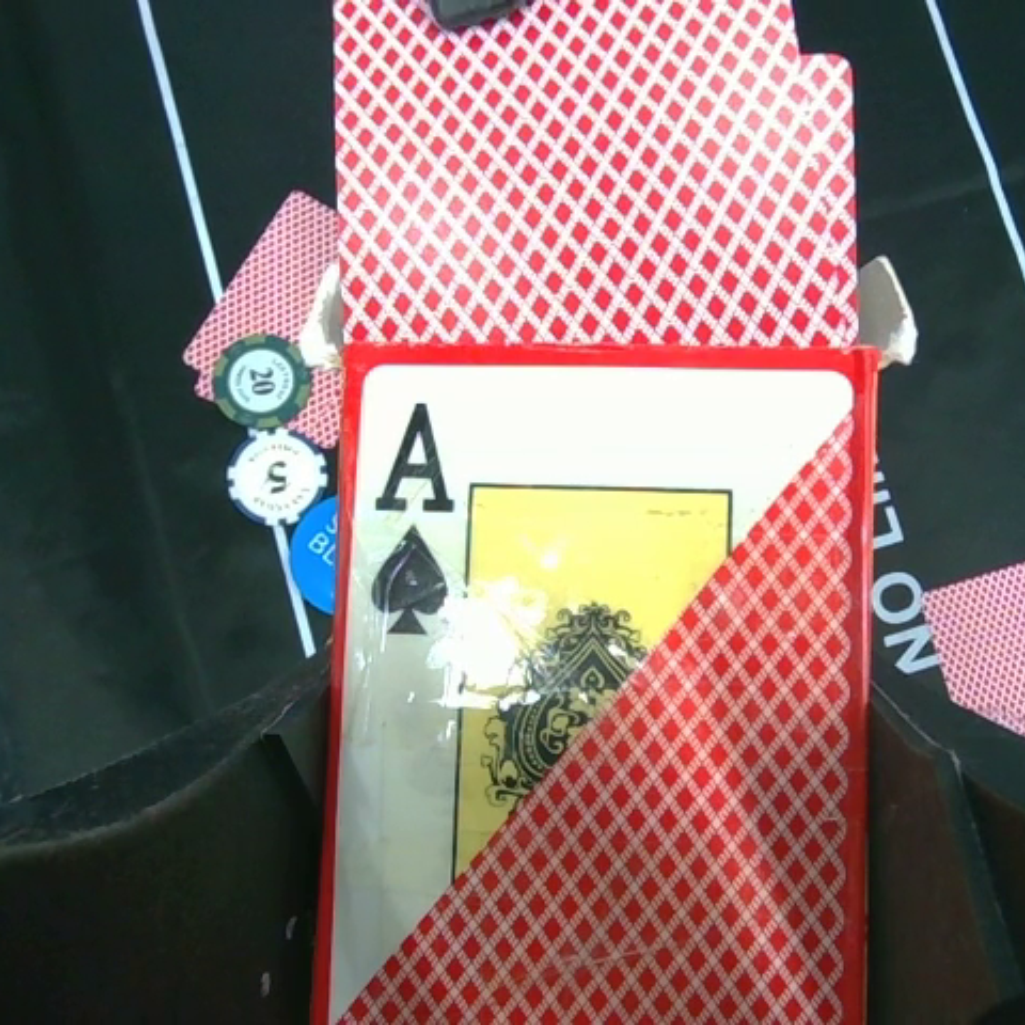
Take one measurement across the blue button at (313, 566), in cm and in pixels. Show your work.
Physical size ≈ 4.1 cm
Endpoints: (313, 505), (313, 607)
Size in the image = 607 - 505 = 102 px
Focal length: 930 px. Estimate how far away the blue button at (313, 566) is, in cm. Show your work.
Depth = focal length * physical size / size in the image = 930 * 4.1 / 102 = 37.4 cm
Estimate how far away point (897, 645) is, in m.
0.390
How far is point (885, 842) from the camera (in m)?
0.101
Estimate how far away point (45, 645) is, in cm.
36.5
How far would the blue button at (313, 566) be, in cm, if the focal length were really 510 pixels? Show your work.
Depth = focal length * physical size / size in the image = 510 * 4.1 / 102 = 20.5 cm
